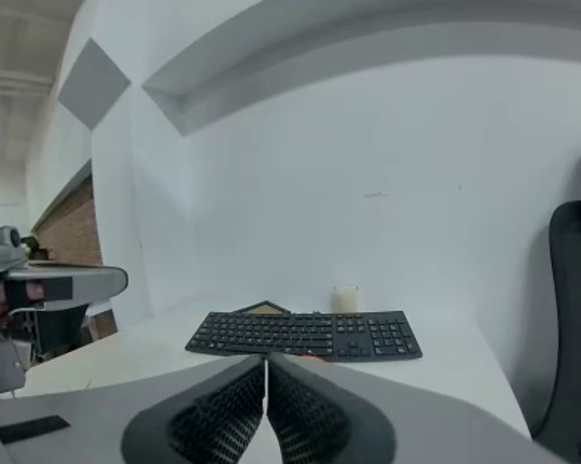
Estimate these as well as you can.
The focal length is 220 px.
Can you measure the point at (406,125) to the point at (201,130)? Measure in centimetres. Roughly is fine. 60 cm
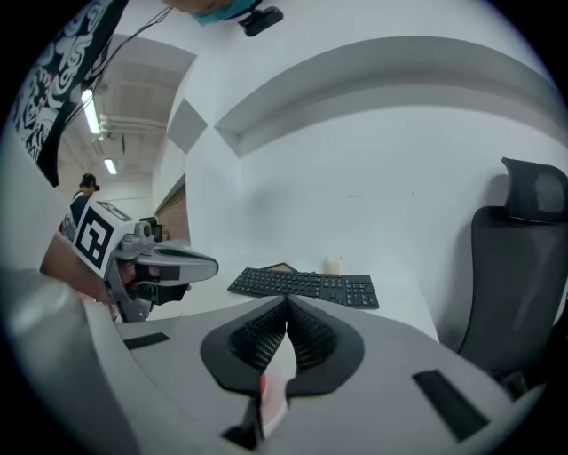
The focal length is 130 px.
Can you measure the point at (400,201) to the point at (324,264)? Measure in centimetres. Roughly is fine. 34 cm
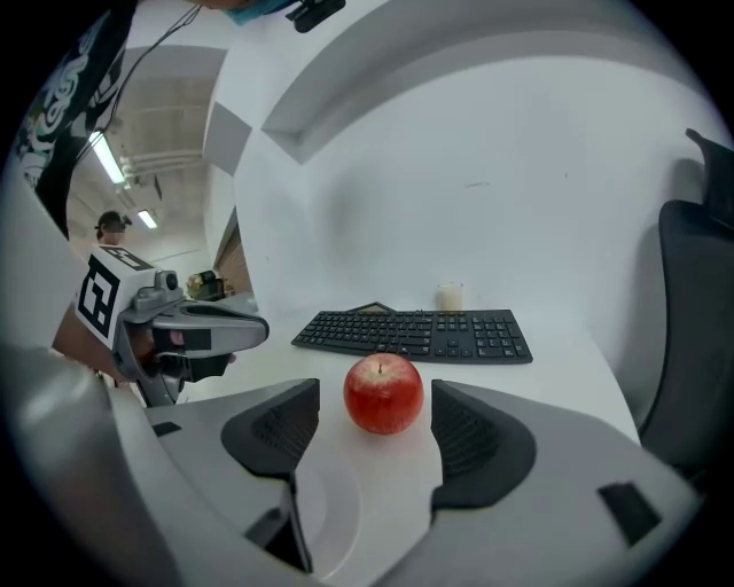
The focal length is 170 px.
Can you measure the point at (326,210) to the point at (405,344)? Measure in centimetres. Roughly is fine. 53 cm
